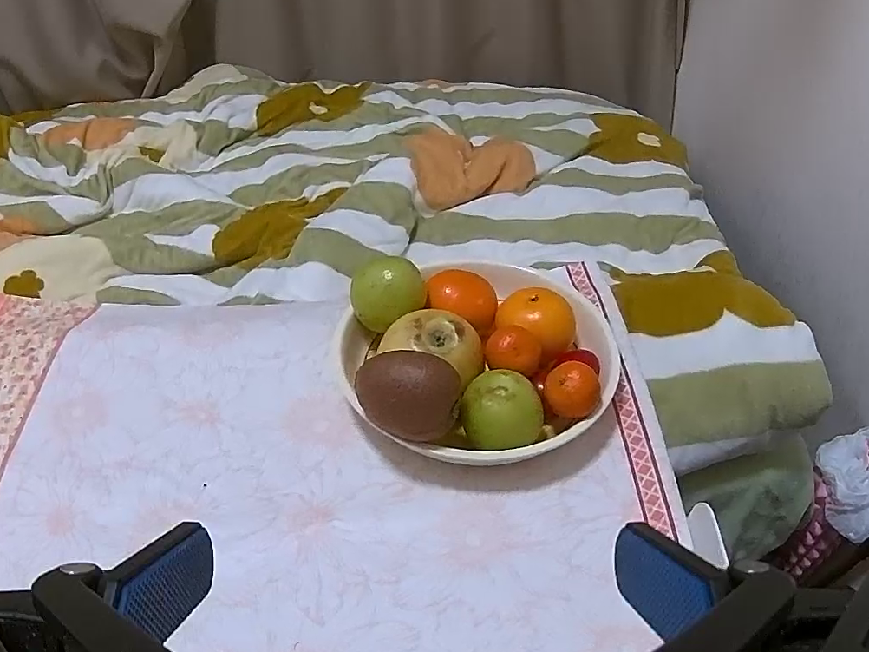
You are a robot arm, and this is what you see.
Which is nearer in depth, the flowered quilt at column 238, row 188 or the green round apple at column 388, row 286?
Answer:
The green round apple
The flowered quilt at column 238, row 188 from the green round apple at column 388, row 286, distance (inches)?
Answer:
27.4 inches
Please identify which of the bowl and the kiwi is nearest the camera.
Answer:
The kiwi
